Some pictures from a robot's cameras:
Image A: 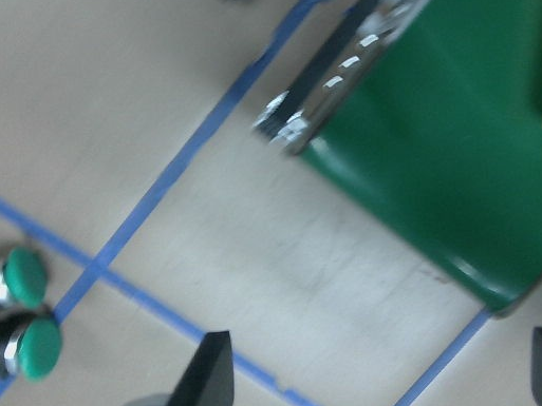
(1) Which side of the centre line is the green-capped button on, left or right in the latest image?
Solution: left
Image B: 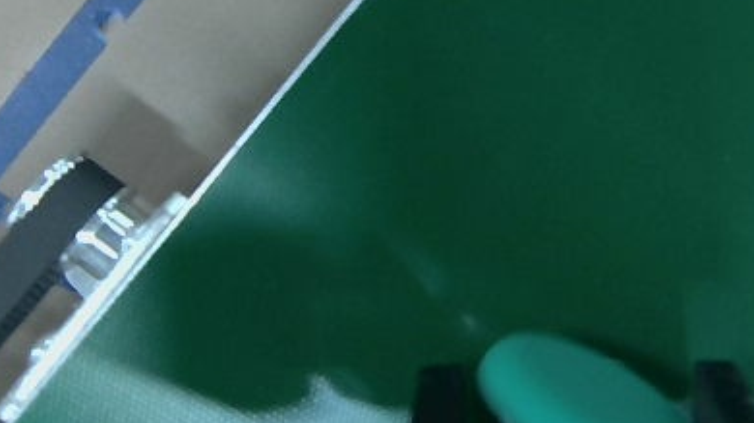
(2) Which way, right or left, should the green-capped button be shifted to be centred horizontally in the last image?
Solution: left
